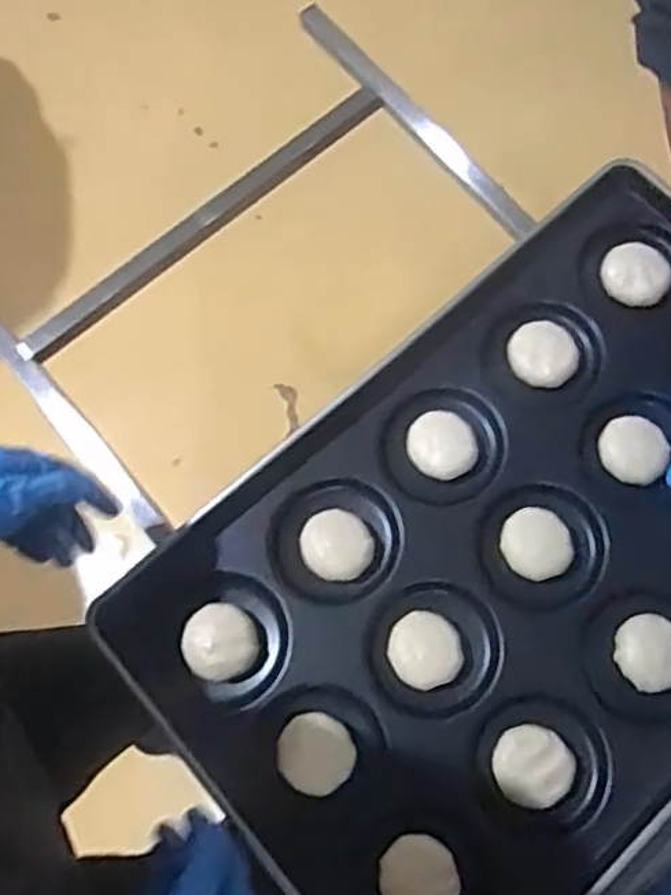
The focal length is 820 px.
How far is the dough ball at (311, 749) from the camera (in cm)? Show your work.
Endpoints: (316, 711), (316, 797)
Real size ≈ 6.3 cm
Size in the image = 797 - 711 = 86 px
Depth = focal length * real size / size in the image = 820 * 6.3 / 86 = 60.1 cm
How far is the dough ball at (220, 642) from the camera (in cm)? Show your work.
Endpoints: (180, 645), (261, 645)
Real size ≈ 6.3 cm
Size in the image = 261 - 180 = 81 px
Depth = focal length * real size / size in the image = 820 * 6.3 / 81 = 63.8 cm
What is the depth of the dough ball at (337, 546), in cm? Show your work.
Endpoints: (298, 545), (375, 545)
Real size ≈ 6.1 cm
Size in the image = 375 - 298 = 77 px
Depth = focal length * real size / size in the image = 820 * 6.1 / 77 = 65.0 cm
